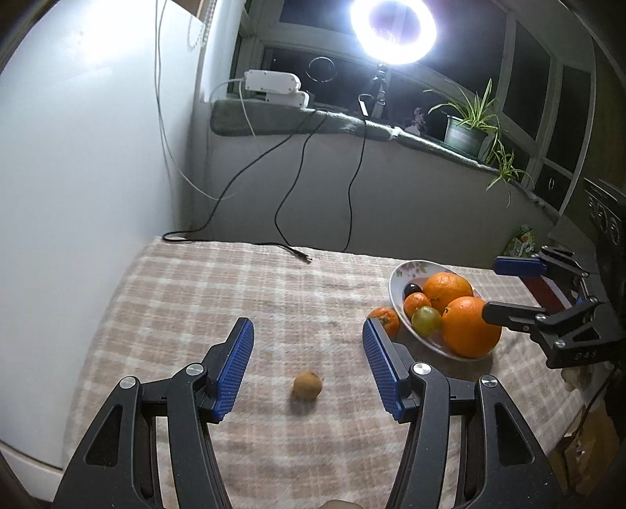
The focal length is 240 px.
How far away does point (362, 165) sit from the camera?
55.1 cm

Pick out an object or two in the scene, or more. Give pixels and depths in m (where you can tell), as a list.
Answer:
- floral plate (396, 283): 0.304 m
- checked cloth (235, 290): 0.278 m
- small brown fruit (307, 385): 0.186 m
- mandarin (385, 320)

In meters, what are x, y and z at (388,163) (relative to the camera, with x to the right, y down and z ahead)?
(0.204, -0.245, 0.555)

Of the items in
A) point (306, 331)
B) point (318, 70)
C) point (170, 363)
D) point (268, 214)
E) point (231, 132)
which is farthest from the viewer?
point (318, 70)

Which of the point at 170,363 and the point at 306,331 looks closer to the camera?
the point at 170,363

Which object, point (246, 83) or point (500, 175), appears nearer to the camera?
point (246, 83)

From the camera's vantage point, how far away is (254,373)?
0.20 metres

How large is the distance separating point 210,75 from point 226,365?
0.65 meters

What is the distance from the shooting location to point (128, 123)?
0.21 metres

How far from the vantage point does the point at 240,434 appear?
0.15 m

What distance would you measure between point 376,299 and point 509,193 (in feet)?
2.55

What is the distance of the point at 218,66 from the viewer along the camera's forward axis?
0.46 meters

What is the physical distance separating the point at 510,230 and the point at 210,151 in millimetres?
1110

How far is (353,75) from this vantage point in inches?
41.21

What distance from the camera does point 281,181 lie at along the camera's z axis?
55.8 centimetres

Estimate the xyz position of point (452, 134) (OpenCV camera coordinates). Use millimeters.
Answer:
(464, -405, 597)

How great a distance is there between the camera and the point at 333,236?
0.68 m

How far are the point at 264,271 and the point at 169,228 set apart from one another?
26.6 centimetres
